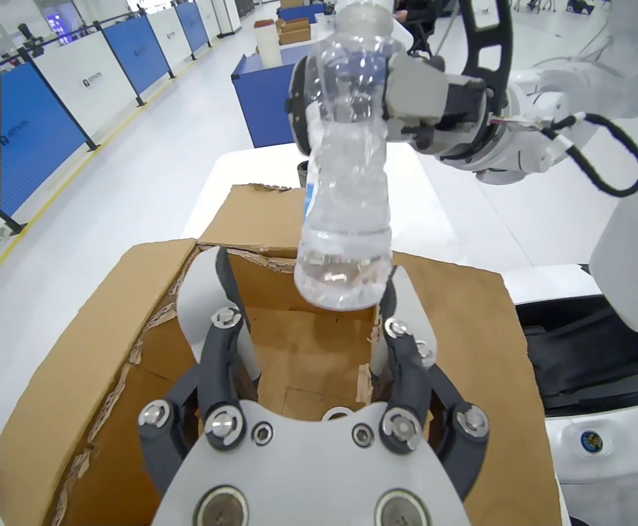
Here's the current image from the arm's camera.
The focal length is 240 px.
> closer one? point 71,122 / point 457,205
point 457,205
> Which of the two, point 513,331 or point 109,178, is further from the camera?
point 109,178
> Can you tell how much farther the camera is from point 104,198 than from point 274,197 (m)?
1.66 m
> Determine the distance from point 104,198 to point 274,197. Give it in m.
2.46 m
> distance from camera to point 71,168 (m)?
2.49 m
> Please estimate how far point 513,331 lies from point 457,205. Give it in m.
1.46 m
